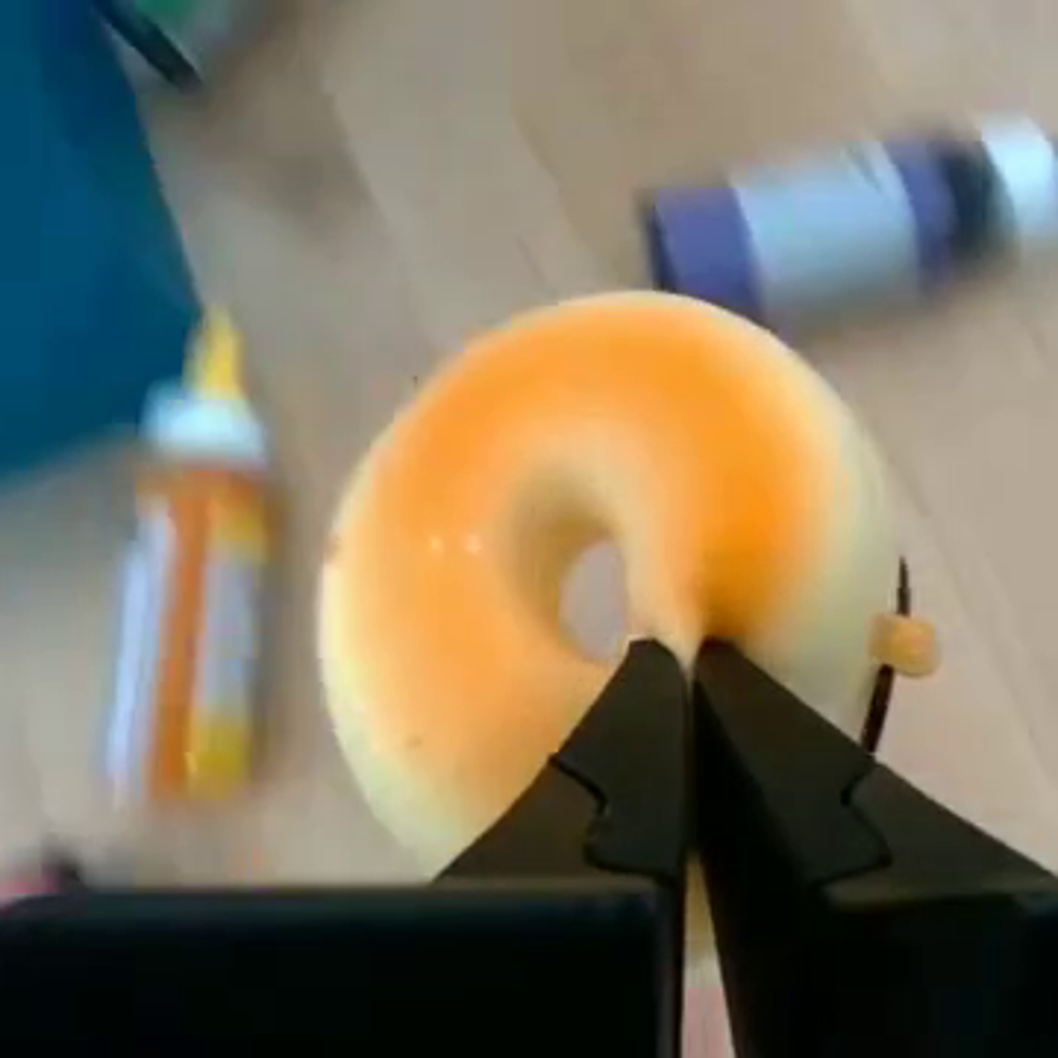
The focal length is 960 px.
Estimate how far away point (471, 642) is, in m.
0.113
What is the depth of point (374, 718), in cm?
11.2
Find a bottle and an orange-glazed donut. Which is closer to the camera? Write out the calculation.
Bottle: at (183, 724), depth ≈ 21.3 cm
Orange-glazed donut: at (627, 424), depth ≈ 11.7 cm
Depths: 11.7 < 21.3
Answer: orange-glazed donut
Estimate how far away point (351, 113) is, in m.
0.275
